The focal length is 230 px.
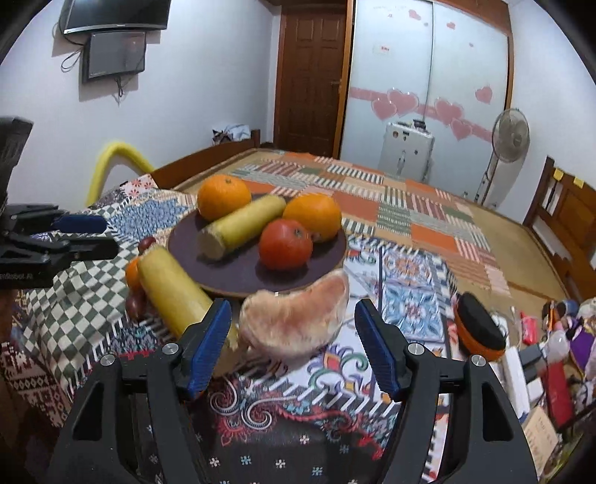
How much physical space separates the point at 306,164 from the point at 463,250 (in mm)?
836

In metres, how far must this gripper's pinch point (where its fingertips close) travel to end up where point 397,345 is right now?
0.07

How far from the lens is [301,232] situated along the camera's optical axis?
0.653 ft

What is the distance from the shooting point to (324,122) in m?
2.36

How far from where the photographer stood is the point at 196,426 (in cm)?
10.2

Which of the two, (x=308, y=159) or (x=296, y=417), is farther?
(x=308, y=159)

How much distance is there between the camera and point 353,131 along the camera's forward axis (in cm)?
183.5

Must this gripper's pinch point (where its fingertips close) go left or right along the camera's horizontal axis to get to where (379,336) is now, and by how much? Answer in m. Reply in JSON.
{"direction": "right", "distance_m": 0.034}

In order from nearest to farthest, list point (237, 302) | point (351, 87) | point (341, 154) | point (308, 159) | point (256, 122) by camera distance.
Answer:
point (237, 302) < point (308, 159) < point (351, 87) < point (341, 154) < point (256, 122)

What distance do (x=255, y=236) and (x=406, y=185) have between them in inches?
41.37

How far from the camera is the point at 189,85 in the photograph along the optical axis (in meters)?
1.28

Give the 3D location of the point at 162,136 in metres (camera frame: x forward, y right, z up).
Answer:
(1.272, -0.885, 0.759)

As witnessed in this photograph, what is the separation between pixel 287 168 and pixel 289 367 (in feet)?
3.38

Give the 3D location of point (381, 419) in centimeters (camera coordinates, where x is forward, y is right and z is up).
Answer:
(11.4, 6.1, -11.7)

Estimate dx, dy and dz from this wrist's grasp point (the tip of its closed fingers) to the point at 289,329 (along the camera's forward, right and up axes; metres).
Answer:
(0.014, -0.002, -0.017)

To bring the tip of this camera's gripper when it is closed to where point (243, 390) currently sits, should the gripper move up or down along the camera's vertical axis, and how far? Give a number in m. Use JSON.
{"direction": "down", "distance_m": 0.058}

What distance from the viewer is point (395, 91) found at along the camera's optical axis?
1.48 metres

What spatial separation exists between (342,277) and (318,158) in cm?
119.0

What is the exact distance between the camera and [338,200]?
0.81 metres

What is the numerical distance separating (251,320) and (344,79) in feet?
6.87

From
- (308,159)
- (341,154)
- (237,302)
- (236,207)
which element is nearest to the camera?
(237,302)

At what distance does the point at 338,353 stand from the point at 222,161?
1.13 metres

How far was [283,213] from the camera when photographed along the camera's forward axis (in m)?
0.24

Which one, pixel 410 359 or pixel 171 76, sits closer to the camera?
pixel 410 359

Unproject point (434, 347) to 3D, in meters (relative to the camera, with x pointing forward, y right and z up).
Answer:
(0.159, 0.125, -0.088)

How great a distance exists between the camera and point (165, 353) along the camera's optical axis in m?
0.07

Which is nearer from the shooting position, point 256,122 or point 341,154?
point 341,154
